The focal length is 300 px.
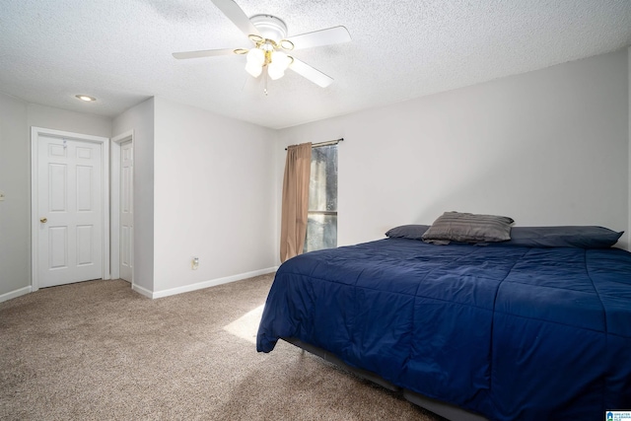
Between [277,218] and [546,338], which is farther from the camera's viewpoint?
[277,218]

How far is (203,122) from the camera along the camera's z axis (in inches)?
153

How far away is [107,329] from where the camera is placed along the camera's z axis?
8.44 feet

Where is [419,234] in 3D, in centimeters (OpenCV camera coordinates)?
(105, 24, 298)

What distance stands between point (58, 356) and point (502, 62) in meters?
4.21

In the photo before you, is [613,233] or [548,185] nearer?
[613,233]

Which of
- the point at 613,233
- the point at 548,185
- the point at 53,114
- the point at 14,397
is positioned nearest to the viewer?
the point at 14,397

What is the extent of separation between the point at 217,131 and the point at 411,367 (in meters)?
3.69

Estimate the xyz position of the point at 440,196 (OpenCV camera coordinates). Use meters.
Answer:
(1.38, -0.15, 3.26)

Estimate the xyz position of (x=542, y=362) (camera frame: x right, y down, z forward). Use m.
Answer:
(0.80, 0.54, 1.04)

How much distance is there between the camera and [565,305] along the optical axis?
3.49ft

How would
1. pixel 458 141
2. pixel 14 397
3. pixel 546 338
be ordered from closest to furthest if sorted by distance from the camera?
pixel 546 338, pixel 14 397, pixel 458 141

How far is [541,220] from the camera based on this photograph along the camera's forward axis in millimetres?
2697

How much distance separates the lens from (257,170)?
4.61 meters

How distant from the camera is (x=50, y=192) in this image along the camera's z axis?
152 inches

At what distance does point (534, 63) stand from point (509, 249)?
1.69 metres

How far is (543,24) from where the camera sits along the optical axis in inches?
80.2

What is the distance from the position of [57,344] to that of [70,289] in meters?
1.85

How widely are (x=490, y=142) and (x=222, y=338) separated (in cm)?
310

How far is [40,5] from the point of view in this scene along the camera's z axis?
185cm

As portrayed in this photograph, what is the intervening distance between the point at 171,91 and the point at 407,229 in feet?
9.80

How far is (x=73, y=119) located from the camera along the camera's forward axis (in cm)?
396

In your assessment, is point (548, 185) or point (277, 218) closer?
point (548, 185)
